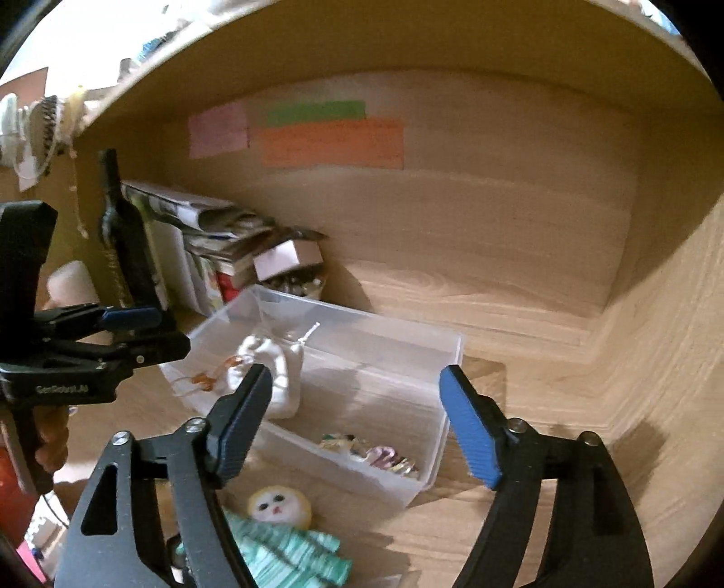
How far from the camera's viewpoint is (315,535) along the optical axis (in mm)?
136

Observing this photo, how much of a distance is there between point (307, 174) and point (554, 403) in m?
0.43

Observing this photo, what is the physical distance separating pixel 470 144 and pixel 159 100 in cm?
38.9

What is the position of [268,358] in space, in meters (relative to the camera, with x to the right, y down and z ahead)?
(-0.079, 0.053, 0.241)

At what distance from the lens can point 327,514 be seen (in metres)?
0.17

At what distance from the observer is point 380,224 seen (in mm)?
359

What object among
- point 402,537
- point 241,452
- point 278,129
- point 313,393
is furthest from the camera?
point 278,129

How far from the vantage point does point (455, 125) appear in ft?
0.85

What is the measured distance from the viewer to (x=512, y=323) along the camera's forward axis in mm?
354

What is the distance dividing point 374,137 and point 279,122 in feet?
0.47

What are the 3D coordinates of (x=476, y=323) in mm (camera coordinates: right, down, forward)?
(175, 35, 376)

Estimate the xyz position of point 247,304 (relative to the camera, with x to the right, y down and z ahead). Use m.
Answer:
(-0.132, 0.006, 0.324)

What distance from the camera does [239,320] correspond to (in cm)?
31.3

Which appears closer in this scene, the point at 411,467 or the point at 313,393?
the point at 411,467

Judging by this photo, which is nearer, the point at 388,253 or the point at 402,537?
the point at 402,537

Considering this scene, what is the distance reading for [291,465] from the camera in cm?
21.3

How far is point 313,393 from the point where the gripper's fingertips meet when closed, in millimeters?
179

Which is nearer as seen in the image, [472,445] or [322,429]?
[472,445]

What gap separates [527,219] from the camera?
283 mm

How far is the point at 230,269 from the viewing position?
35.0cm

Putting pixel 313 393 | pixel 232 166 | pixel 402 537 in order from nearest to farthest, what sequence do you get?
pixel 402 537 < pixel 313 393 < pixel 232 166

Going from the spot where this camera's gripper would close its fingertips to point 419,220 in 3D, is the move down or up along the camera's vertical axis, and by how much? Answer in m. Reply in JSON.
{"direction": "up", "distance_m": 0.137}

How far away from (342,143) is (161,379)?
0.39 m

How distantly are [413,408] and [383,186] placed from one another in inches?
10.41

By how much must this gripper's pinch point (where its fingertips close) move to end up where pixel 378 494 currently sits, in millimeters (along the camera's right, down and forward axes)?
(17, 113, 47)

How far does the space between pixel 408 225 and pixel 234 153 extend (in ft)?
0.98

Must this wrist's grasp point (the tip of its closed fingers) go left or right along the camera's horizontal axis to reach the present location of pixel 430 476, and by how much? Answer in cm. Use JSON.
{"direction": "right", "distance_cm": 4.4}
